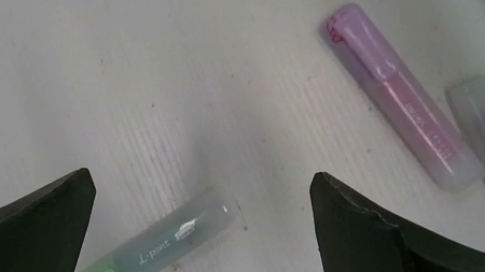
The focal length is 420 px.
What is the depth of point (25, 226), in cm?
9.9
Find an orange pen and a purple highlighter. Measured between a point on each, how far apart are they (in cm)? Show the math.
Orange pen: pixel (479, 105), depth ~ 22.5 cm
Purple highlighter: pixel (363, 49), depth ~ 22.4 cm
Offset across the image ~ 6.9 cm
Depth offset = 22.5 - 22.4 = 0.1 cm
Total distance = sqrt(offset across the image**2 + depth offset**2) = sqrt(6.9**2 + 0.1**2) = 6.9 cm
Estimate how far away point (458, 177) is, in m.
0.227
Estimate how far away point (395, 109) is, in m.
0.225
